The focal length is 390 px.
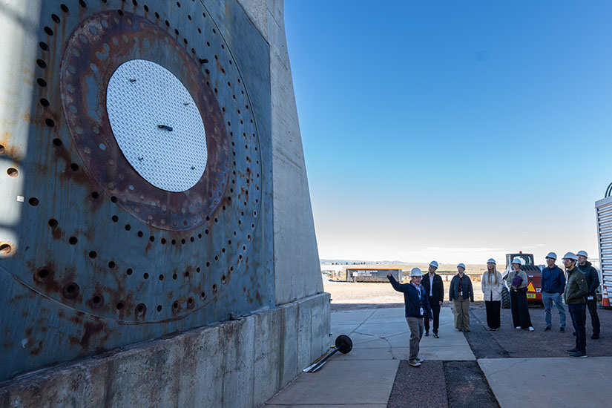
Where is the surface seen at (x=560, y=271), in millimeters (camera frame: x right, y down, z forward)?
(5314, 1402, 8070)

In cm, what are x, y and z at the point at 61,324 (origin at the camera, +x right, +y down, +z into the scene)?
(-148, 73, 234)

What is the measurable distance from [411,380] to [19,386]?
474 centimetres

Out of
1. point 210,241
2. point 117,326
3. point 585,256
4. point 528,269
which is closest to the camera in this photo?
point 117,326

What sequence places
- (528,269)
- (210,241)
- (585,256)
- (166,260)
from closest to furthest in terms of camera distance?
(166,260)
(210,241)
(585,256)
(528,269)

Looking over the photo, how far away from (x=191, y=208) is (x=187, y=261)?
0.50 m

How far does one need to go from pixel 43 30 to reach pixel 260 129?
3172 millimetres

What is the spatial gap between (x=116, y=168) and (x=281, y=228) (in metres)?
3.15

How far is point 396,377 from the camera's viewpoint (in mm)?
5559

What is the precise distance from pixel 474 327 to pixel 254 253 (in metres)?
7.03

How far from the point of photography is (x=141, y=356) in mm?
2773

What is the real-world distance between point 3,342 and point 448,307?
540 inches

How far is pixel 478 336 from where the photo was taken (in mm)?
8273

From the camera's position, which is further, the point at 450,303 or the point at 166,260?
the point at 450,303

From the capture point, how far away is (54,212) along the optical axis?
7.75 ft

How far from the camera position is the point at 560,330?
8.32 metres

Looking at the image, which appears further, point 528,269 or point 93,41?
point 528,269

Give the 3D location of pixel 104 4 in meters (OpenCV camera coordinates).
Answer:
(-1.51, -1.50, 2.90)

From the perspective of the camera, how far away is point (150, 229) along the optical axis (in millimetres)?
3133

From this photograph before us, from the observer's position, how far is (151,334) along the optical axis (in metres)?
3.07

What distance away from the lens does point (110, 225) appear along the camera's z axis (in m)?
2.75

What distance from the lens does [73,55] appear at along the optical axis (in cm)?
260
